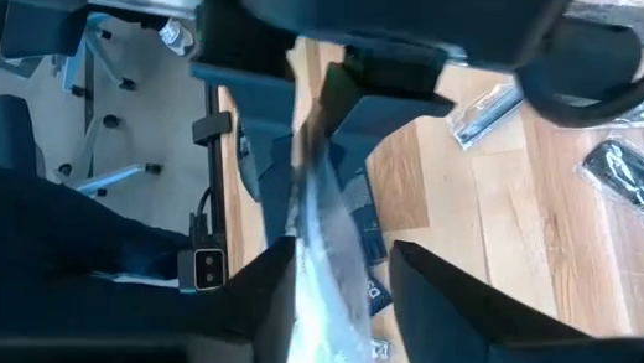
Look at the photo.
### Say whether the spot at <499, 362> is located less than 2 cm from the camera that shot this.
No

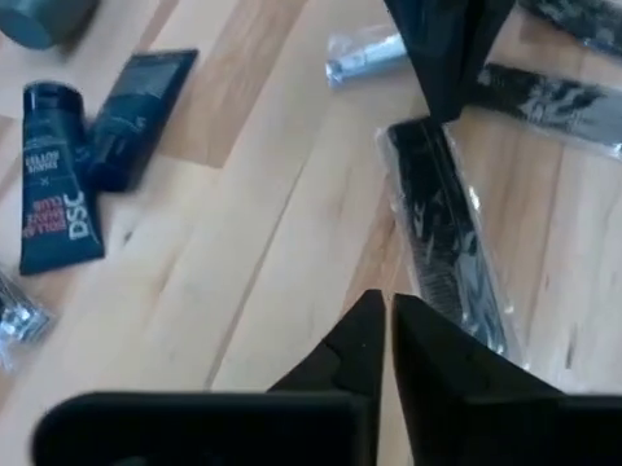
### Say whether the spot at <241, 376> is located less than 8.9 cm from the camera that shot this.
No

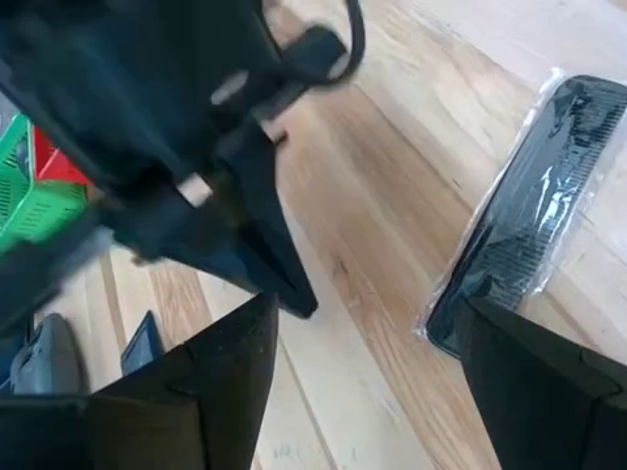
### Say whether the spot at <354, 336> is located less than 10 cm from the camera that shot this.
No

